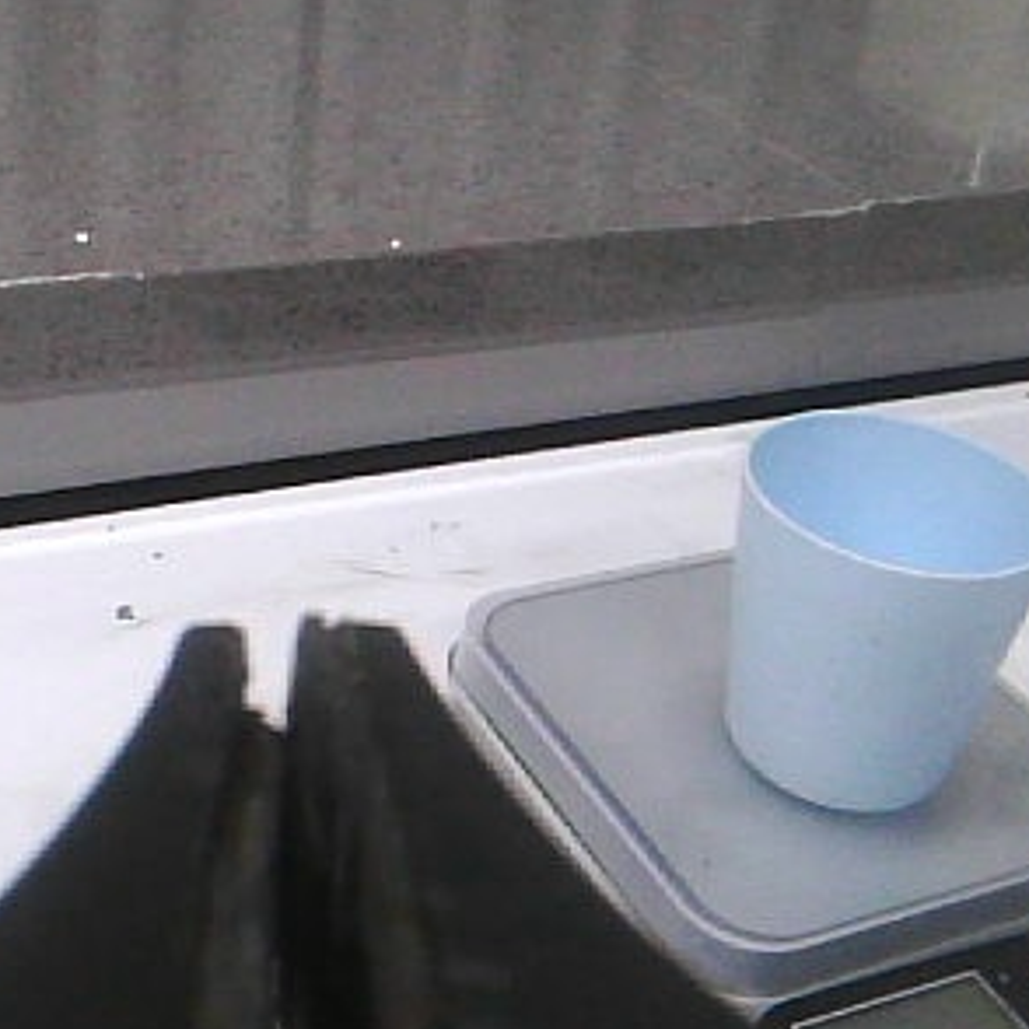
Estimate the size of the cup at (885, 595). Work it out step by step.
True span: about 10.1 cm
Edges: (850, 810), (914, 423)
Apparent span = sqrt((914 - 850)^2 + (810 - 423)^2) = 392 px
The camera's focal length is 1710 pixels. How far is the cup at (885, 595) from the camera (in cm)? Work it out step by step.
Depth = focal length * true span / apparent span = 1710 * 10.1 / 392 = 44.1 cm
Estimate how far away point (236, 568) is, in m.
0.589
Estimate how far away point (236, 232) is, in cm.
60.8
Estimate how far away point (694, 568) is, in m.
0.538
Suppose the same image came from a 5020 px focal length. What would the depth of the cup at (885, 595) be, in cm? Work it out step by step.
Depth = focal length * true span / apparent span = 5020 * 10.1 / 392 = 129.3 cm
